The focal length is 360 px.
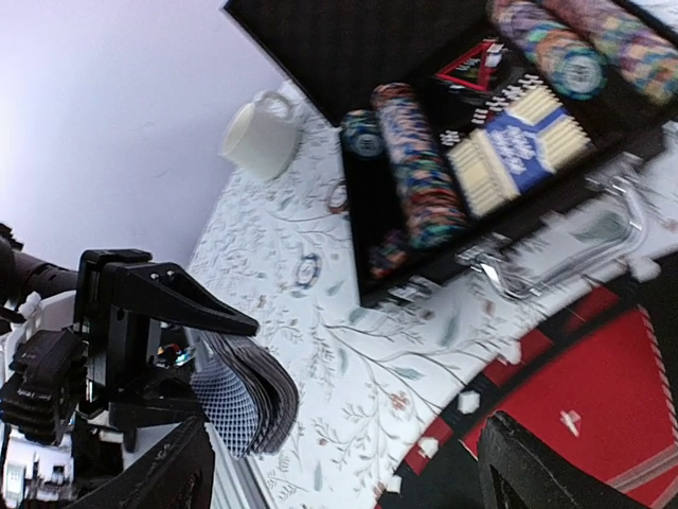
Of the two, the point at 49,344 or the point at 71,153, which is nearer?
the point at 49,344

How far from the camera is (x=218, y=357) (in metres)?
0.172

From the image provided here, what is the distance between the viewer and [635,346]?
5.58 inches

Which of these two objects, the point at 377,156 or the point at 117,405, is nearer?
the point at 117,405

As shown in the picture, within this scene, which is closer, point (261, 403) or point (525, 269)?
point (261, 403)

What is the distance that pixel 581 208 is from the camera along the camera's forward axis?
7.44 inches

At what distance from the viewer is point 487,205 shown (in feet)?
0.717

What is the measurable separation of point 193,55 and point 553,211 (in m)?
0.718

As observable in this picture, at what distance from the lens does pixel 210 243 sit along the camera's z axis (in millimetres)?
671

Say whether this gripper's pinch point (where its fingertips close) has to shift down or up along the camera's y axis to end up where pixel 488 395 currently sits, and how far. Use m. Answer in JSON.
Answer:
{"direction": "down", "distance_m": 0.035}

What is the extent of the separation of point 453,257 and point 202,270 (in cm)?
55.2

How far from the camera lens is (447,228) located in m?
0.218

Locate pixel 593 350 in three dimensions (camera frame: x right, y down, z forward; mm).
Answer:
(138, 54, 159)

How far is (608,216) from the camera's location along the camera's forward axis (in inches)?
6.90

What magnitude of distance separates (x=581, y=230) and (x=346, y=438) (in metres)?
0.233

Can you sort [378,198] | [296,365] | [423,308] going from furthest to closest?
[296,365] → [378,198] → [423,308]

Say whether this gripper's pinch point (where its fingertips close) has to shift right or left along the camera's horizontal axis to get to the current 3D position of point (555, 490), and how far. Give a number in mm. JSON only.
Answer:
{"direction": "right", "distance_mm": 42}

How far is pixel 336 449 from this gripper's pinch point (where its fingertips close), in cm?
21.3

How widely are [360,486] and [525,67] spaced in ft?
1.147

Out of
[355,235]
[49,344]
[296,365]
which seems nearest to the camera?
[49,344]

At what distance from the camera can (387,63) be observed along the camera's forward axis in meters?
0.330

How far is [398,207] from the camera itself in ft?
1.006

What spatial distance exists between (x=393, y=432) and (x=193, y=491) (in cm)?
19.2

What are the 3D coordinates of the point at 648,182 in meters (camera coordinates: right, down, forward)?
(0.184, -0.041, 0.158)

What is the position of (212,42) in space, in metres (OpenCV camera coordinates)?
(-0.265, -0.433, 0.631)

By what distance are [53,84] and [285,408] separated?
2.475ft

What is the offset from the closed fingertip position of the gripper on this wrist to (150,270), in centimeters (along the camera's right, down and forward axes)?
(-10.5, -4.2, 8.6)
